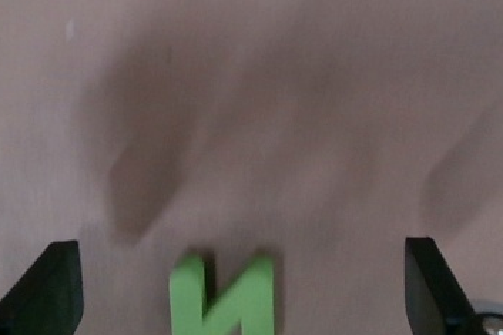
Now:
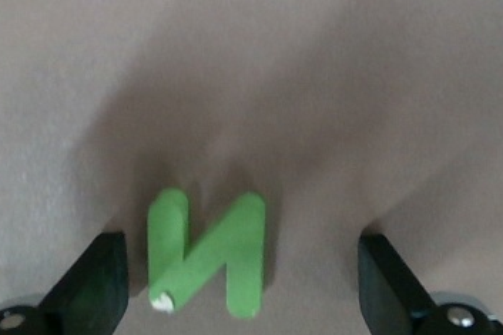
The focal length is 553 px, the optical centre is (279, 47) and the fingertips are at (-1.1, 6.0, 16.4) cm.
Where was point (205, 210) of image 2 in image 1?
[220, 273]
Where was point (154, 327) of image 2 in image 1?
out of view
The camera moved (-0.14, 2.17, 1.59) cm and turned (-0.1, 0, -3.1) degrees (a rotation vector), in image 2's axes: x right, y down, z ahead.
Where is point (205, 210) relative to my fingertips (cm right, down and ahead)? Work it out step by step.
In image 1: (220, 273)
Lens distortion: small
Without the rotation = (220, 273) rotated by (0.1, 0, 3.1) degrees = (208, 268)
Disparity in y = 268 - 210 = 58 px
Pixels from centre = 268 - 47 = 221 px
Depth = (focal length · move down - pixels from centre · move ahead) / disparity = (553 · 2.17 - 221 · 1.59) / 58 = (1200.01 - 351.39) / 58 = 848.62 / 58 = 14.6 cm
Right of the camera = (x - centre x) · depth / focal length = (205 - 279) · 14.6 / 553 = -2.0 cm
Down from the camera = (y - centre y) · depth / focal length = (210 - 47) · 14.6 / 553 = 4.3 cm
From the fingertips = (right, down, depth) - fingertips = (-2.0, 4.3, 14.6) - (-1.1, 6.0, 16.4) = (-0.9, -1.7, -1.8) cm
Between the fingers? no
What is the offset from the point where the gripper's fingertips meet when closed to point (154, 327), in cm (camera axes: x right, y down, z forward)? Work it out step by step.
In image 1: out of view, so can't triangulate
Depth ≈ 15.5 cm
Right of the camera = (x - centre x) · depth / focal length = (154 - 279) · 15.5 / 553 = -3.5 cm
Down from the camera = (y - centre y) · depth / focal length = (327 - 47) · 15.5 / 553 = 7.8 cm
From the fingertips = (right, down, depth) - fingertips = (-3.5, 7.8, 15.5) - (-1.1, 6.0, 16.4) = (-2.4, 1.8, -0.9) cm
Between the fingers? maybe
